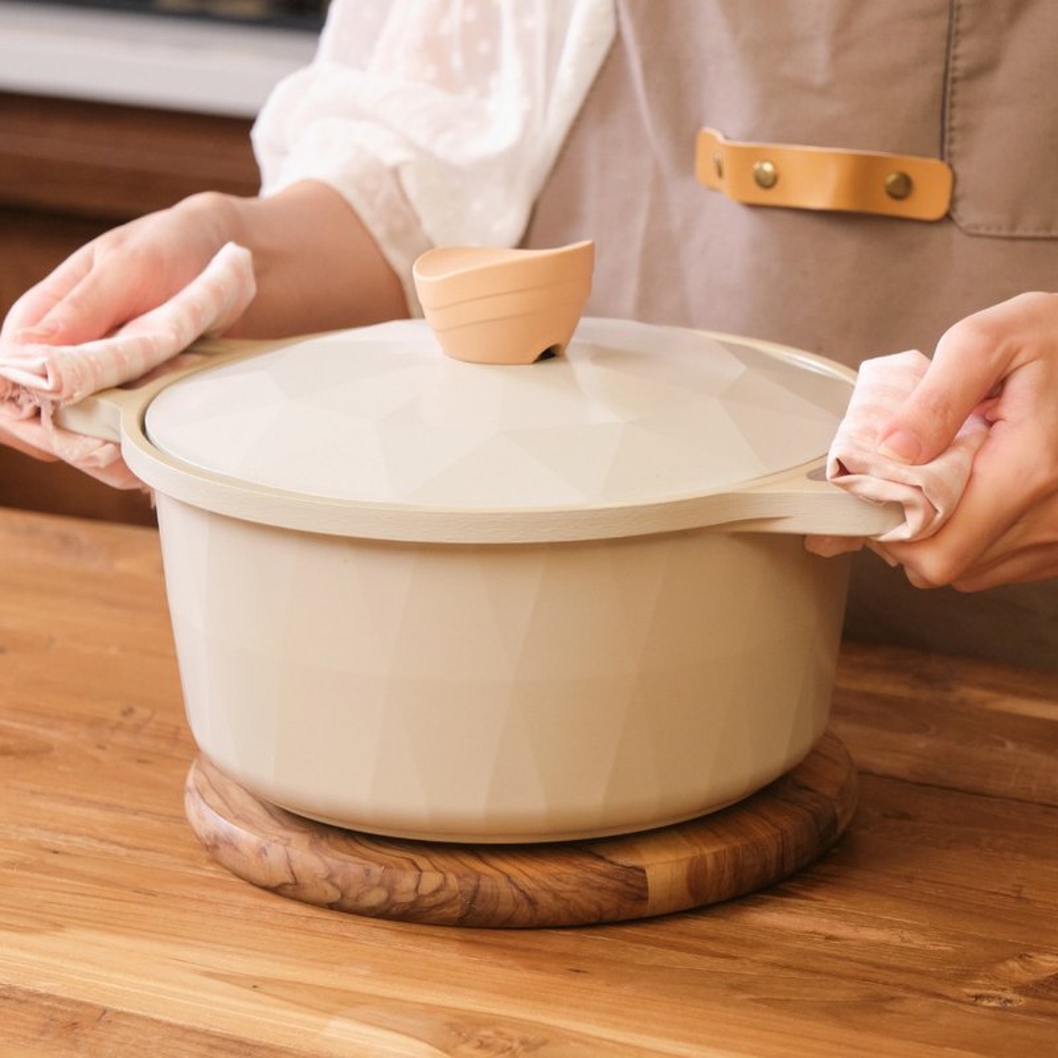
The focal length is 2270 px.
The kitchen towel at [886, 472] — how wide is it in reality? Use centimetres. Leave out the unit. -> 7
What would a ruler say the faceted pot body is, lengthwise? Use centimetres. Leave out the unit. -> 22
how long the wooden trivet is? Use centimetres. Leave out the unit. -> 22
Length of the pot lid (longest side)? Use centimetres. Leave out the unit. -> 24
